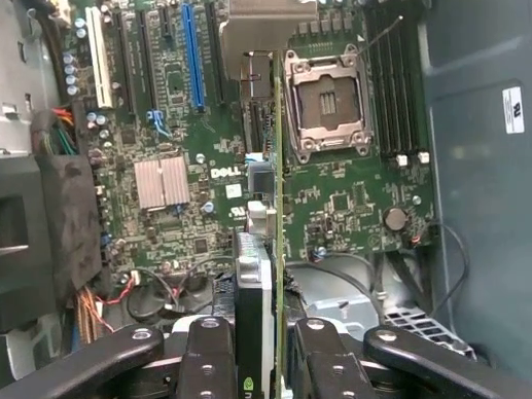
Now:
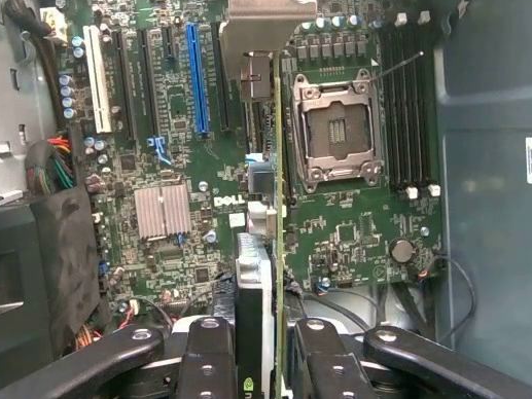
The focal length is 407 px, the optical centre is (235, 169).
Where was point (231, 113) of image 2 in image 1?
[225, 89]
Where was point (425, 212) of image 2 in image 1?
[416, 181]
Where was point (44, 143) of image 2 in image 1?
[49, 111]
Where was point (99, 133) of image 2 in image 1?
[100, 108]
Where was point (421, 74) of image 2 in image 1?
[406, 48]
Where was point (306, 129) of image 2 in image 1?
[297, 101]
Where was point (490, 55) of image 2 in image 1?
[467, 19]
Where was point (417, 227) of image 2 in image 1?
[409, 196]
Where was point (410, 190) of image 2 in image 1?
[399, 158]
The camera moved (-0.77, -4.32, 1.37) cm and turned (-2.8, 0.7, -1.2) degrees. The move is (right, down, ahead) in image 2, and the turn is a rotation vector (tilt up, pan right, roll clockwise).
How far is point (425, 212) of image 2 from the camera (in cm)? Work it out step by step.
Same point in image 1: (416, 181)
Lens distortion: small
Without the rotation = (416, 181) rotated by (2.8, -0.7, 1.2) degrees = (410, 165)
Parallax in y = 165 - 212 = -47 px
Pixels from centre = 165 - 169 = -4 px
Depth = (focal length · move down - pixels from centre · move ahead) / parallax = (407 · (-4.32) - (-4) · 1.37) / (-47) = (-1758.24 - (-5.48)) / (-47) = -1752.76 / (-47) = 37.3 cm
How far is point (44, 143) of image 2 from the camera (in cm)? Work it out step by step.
Same point in image 1: (49, 111)
Lens distortion: small
Without the rotation = (49, 111) rotated by (2.8, -0.7, 1.2) degrees = (43, 86)
Parallax in y = 86 - 143 = -57 px
Pixels from centre = 86 - 169 = -83 px
Depth = (focal length · move down - pixels from centre · move ahead) / parallax = (407 · (-4.32) - (-83) · 1.37) / (-57) = (-1758.24 - (-113.71)) / (-57) = -1644.53 / (-57) = 28.9 cm
